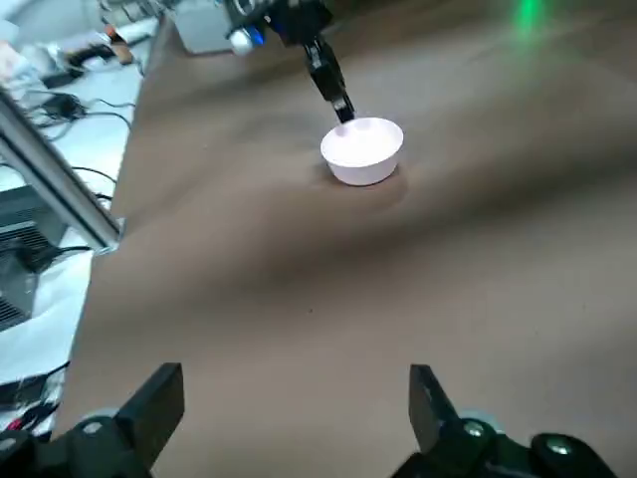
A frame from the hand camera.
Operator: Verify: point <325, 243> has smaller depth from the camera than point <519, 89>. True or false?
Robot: true
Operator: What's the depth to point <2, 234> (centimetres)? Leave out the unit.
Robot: 56.1
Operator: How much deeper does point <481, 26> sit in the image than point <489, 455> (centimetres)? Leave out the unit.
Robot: 73.9
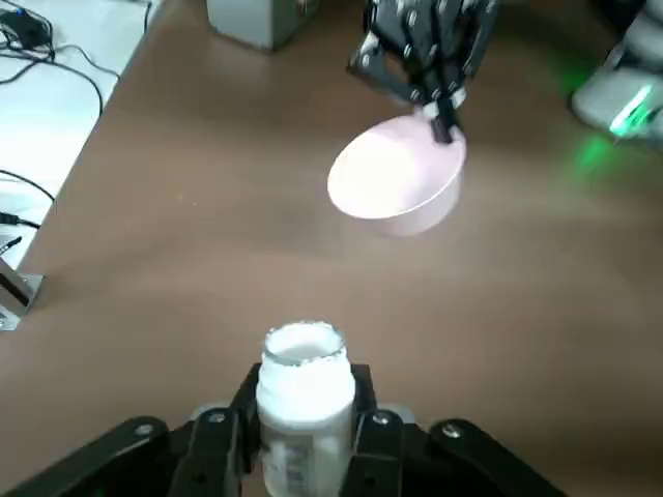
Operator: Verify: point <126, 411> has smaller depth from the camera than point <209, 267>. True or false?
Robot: true
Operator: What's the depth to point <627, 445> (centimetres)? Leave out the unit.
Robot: 47.0
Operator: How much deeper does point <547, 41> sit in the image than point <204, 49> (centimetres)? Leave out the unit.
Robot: 18.3
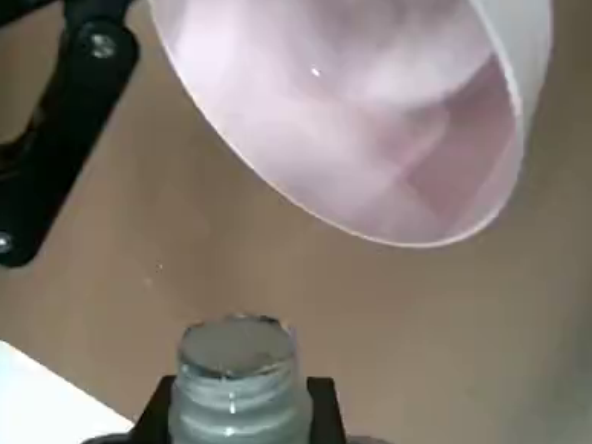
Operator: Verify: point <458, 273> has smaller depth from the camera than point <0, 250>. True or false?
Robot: false
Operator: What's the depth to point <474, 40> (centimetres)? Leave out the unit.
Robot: 18.8
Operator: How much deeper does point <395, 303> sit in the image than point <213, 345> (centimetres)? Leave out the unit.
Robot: 33.6
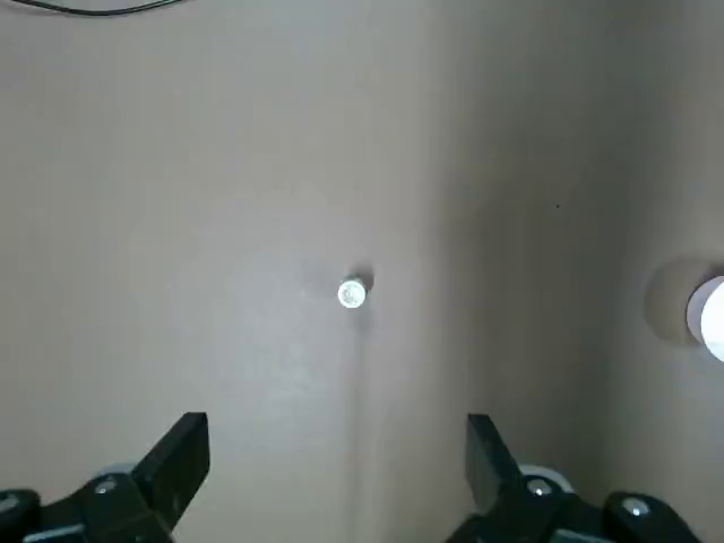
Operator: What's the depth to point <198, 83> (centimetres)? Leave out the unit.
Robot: 56.1
